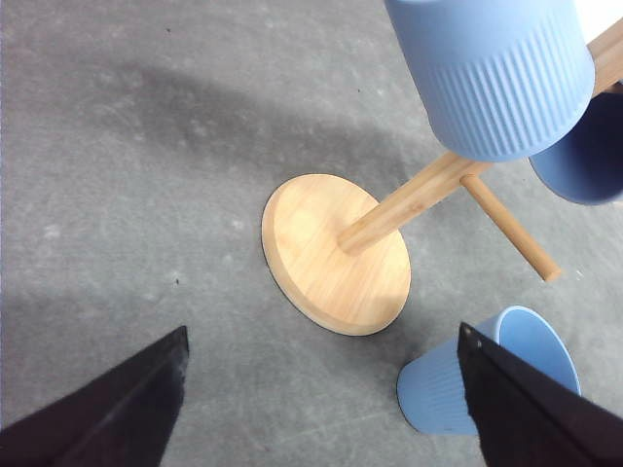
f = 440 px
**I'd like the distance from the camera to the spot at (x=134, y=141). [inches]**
13.1

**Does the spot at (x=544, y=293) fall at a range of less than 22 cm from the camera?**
no

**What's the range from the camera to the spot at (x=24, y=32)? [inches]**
12.8

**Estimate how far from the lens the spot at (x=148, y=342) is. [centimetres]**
27.1

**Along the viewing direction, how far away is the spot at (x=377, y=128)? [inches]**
20.7

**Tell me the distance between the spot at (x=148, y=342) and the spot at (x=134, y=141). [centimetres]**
15.3

